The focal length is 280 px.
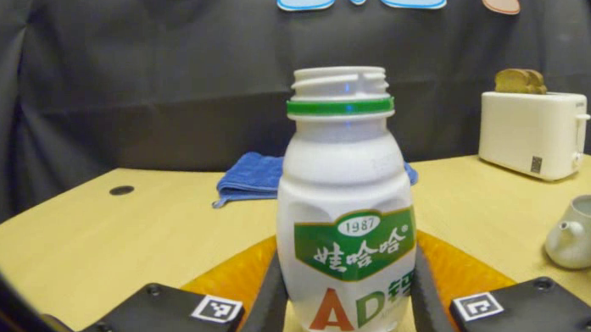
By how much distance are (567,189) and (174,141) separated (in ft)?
2.56

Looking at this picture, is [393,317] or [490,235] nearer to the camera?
[393,317]

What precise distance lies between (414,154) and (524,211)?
0.32 meters

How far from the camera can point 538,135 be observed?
297 millimetres

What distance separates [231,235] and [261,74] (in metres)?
0.36

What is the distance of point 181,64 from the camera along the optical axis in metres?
0.53

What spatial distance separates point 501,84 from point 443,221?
1.059ft

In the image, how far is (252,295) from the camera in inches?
3.73

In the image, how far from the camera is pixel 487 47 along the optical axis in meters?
0.43

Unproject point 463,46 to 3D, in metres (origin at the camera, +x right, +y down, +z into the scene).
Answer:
(0.357, -0.283, 0.444)

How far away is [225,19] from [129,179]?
47.3cm

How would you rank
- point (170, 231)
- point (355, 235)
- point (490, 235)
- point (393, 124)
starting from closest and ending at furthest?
point (355, 235) < point (490, 235) < point (170, 231) < point (393, 124)

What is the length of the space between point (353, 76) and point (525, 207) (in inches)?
13.81

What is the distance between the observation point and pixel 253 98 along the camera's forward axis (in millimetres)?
535

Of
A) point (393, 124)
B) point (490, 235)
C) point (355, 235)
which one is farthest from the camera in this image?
point (393, 124)

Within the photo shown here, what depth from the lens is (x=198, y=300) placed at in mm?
81

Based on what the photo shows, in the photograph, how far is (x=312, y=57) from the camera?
492 millimetres

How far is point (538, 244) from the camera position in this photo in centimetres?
18.7

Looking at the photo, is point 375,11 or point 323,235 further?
point 375,11

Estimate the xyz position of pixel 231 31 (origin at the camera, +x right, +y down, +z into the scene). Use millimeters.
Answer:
(-145, -306, 490)

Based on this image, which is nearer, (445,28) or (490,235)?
(490,235)

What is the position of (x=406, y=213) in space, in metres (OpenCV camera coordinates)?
(0.039, 0.021, 0.092)

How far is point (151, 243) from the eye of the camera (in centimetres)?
31.0
